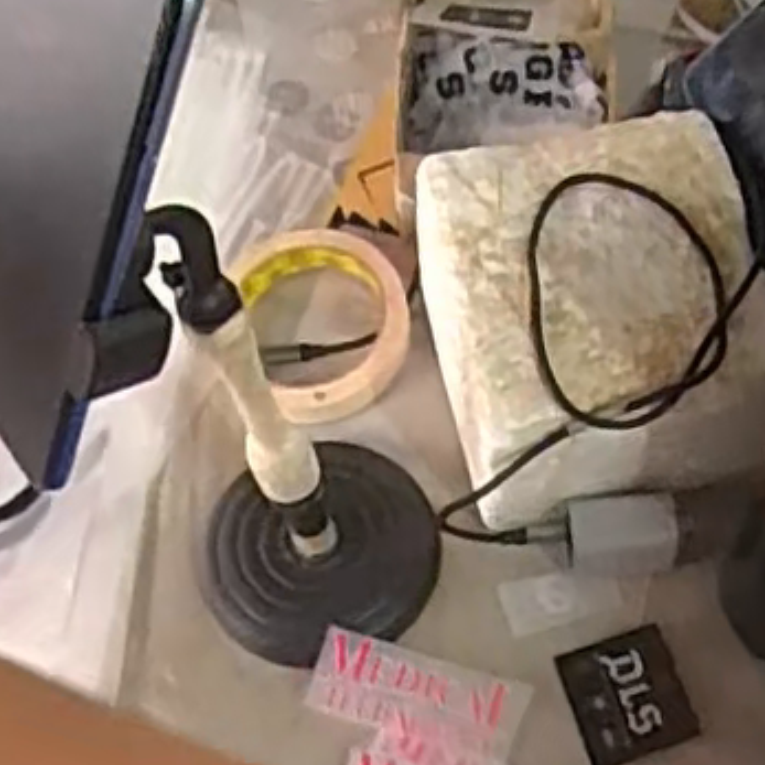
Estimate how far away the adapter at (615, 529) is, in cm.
58.4
